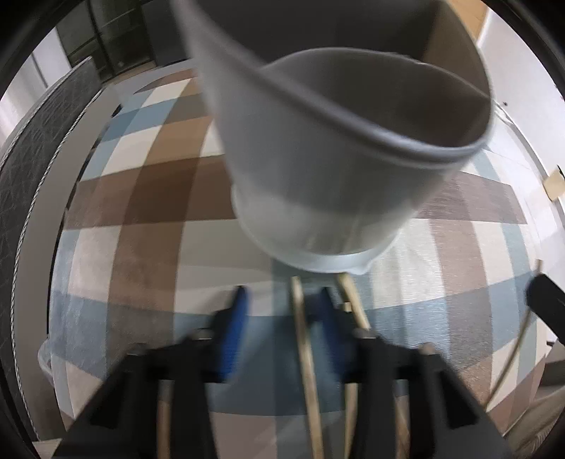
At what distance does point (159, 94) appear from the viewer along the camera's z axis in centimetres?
23.9

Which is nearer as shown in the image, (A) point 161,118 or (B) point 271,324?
(B) point 271,324

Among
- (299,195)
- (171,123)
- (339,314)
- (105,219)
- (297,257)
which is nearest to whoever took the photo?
(299,195)

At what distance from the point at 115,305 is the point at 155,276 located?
46 mm

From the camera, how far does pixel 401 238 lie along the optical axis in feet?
0.494

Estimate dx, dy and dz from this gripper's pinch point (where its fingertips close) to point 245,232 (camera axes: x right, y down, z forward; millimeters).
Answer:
(-25, -41, 20)

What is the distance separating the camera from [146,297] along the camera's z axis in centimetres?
13.1

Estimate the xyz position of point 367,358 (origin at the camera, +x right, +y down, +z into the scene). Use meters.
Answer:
(0.031, 0.043, 0.067)

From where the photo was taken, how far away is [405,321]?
126mm

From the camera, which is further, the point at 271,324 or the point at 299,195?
the point at 271,324

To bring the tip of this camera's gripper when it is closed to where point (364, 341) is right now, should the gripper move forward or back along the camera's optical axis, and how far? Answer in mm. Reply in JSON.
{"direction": "back", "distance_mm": 55}

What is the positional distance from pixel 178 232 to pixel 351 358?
0.140m

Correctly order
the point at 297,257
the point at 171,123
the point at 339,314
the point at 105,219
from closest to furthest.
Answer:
the point at 339,314, the point at 297,257, the point at 105,219, the point at 171,123

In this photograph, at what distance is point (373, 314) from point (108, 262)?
208 mm

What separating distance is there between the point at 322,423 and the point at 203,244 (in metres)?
0.148

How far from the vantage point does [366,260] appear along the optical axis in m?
0.142

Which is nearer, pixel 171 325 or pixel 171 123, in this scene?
pixel 171 325

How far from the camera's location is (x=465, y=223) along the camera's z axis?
157 millimetres

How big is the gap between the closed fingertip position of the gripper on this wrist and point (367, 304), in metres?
0.057

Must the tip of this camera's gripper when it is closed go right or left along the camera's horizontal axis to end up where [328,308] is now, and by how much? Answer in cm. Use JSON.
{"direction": "right", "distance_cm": 2.3}

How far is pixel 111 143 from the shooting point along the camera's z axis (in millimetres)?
198

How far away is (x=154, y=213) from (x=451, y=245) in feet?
0.836

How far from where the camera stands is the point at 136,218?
15.5cm

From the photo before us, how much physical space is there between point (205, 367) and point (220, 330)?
0.74 inches

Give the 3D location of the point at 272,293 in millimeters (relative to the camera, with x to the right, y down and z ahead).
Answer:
(-6, 33, 135)

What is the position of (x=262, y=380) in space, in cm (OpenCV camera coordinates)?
(-1.2, 8.6, 11.3)

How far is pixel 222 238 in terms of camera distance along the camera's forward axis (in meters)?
0.149
